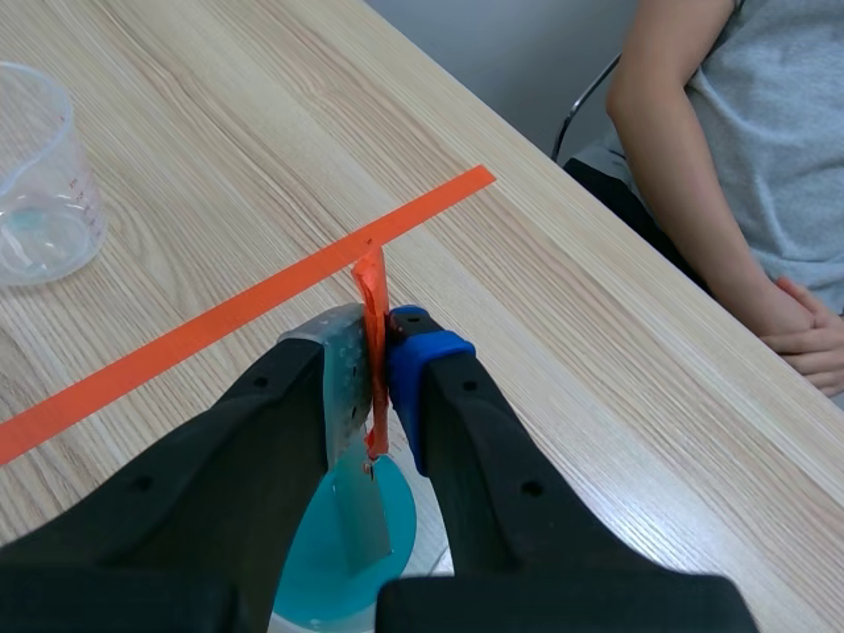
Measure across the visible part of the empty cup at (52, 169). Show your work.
Physical span ≈ 10.4 cm
Edges: (52, 79), (52, 281)
Span in the image = 281 - 79 = 202 px
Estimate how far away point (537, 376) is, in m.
0.34
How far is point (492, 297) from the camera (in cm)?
35.9
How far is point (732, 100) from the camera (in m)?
0.58
